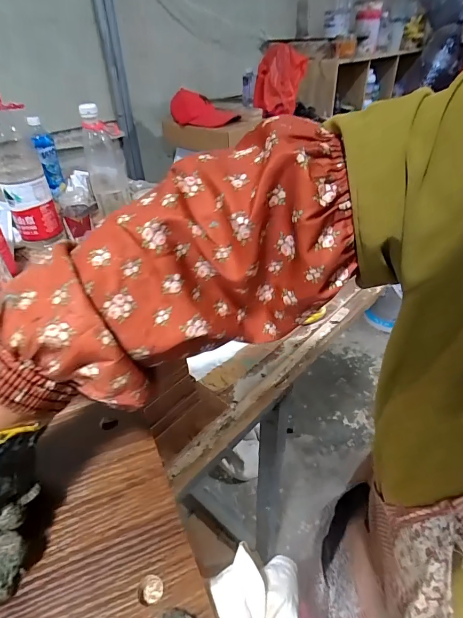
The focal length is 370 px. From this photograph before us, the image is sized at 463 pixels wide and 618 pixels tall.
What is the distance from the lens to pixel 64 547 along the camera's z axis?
9.09 inches

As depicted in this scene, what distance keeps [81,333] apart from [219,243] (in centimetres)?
9.1

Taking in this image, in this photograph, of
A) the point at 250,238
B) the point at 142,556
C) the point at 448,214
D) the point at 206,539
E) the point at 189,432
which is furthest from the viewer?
the point at 206,539

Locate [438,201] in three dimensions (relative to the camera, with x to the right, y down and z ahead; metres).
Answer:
(0.095, -0.049, 0.169)

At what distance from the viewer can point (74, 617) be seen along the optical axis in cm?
20.3

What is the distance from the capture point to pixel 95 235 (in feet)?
0.690

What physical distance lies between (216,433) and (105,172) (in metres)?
1.046

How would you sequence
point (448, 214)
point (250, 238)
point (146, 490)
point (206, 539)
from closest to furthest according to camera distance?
point (448, 214) → point (250, 238) → point (146, 490) → point (206, 539)

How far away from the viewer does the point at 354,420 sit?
143.0cm

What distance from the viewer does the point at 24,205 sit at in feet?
2.400

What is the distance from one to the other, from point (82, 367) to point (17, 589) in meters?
0.142

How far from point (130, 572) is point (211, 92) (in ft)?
7.757

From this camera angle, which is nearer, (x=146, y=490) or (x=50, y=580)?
(x=50, y=580)

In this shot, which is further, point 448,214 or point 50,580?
point 50,580

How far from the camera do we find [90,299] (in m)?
0.199

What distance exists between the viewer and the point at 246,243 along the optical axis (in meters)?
0.202

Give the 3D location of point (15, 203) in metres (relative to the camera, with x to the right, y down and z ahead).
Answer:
(-0.425, -0.209, 0.723)

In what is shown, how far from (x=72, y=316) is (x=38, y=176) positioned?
67.5cm

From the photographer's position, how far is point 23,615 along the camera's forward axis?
0.204 meters

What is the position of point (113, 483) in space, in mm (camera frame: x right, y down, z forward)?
(-84, 125, 263)

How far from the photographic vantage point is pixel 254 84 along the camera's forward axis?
4.295 ft

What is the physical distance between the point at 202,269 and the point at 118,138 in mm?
1353
